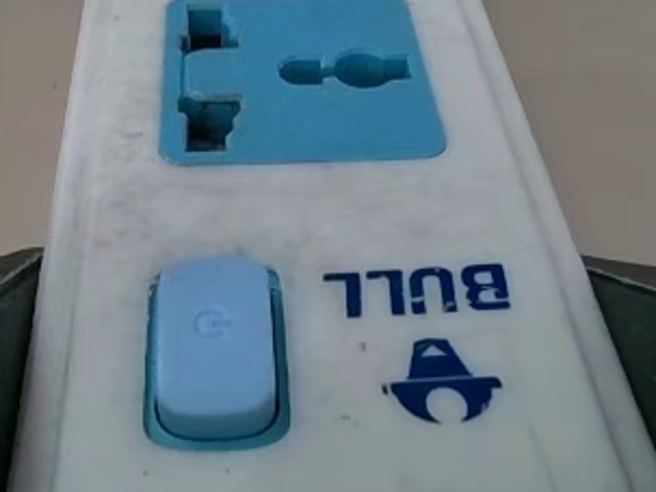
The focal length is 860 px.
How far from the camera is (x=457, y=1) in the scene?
0.116 meters

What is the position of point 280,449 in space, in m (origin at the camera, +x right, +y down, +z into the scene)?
(-0.004, 0.017, 0.071)

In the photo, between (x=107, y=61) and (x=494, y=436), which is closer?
(x=494, y=436)

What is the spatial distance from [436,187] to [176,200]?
0.089 feet

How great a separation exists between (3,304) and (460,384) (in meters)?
0.041

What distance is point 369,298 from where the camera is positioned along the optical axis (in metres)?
0.081

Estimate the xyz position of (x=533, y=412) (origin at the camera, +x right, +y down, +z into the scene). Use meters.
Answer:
(0.017, 0.014, 0.075)

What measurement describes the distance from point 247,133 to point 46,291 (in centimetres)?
2.9

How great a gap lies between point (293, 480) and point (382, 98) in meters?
0.048

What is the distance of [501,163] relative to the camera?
0.311 ft

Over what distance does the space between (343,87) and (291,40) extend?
0.011 metres

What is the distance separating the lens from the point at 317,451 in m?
0.071

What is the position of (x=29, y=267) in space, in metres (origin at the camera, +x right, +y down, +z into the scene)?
(-0.030, 0.002, 0.084)

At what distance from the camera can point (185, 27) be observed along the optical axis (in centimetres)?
10.7

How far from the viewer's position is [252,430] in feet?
0.234

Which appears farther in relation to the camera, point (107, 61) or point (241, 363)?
point (107, 61)

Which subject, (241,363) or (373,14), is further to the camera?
(373,14)

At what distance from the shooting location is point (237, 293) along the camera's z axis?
3.02 inches

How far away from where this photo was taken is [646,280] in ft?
0.277

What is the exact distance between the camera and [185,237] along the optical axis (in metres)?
0.084

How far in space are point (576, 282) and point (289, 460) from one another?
1.31 inches
